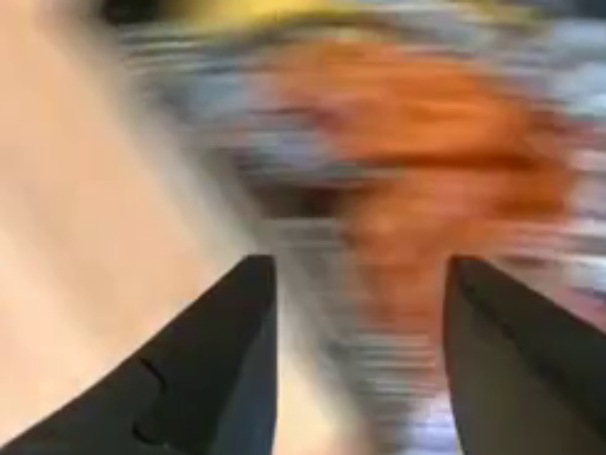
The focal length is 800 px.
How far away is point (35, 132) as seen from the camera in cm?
20.6

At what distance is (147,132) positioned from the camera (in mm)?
212

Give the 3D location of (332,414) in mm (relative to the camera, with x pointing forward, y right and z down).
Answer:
(251, 9, 56)

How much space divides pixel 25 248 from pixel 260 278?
0.447 ft

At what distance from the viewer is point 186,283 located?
228 mm

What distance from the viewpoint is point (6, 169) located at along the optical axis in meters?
0.21

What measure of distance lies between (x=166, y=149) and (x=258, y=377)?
13.7 centimetres

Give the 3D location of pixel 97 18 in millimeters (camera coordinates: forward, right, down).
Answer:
(200, -53, -54)

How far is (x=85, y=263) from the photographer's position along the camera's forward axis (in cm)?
22.0

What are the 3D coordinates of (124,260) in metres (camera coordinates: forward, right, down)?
(0.222, -0.049, 0.009)

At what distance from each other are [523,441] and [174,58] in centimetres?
15.0

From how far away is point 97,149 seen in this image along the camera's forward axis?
211 mm

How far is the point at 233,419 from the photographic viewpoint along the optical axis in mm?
74

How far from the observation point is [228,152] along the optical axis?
0.22 meters

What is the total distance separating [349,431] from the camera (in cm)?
25.4
